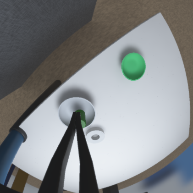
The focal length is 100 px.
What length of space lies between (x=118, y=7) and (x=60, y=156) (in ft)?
4.565

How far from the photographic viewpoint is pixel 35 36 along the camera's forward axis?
40.8 centimetres

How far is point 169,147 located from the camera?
21.47 inches

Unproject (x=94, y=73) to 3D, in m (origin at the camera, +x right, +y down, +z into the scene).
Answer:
(-0.006, -0.065, 0.291)

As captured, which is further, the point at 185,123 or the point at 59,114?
the point at 185,123

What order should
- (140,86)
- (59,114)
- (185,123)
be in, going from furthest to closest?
(185,123)
(140,86)
(59,114)

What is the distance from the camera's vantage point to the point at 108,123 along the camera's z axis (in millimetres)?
366

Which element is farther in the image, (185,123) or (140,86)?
(185,123)

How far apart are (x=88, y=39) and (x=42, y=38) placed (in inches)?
23.76

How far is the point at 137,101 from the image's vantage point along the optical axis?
34.7cm

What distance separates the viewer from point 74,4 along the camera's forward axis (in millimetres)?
387

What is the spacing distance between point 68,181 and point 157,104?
77.4 centimetres

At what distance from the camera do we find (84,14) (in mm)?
619

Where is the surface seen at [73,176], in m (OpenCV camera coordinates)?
(-0.129, 0.528, 0.519)

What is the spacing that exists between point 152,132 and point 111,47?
1.397 feet

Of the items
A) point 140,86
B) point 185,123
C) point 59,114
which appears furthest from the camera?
point 185,123

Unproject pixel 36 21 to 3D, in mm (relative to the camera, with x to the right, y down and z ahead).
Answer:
(-250, -328, 303)

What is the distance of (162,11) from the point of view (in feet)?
2.964

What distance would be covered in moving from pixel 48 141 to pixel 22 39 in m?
0.488

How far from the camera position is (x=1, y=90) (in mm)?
567

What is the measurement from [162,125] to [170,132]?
0.135 meters

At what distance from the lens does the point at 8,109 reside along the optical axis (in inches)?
45.61
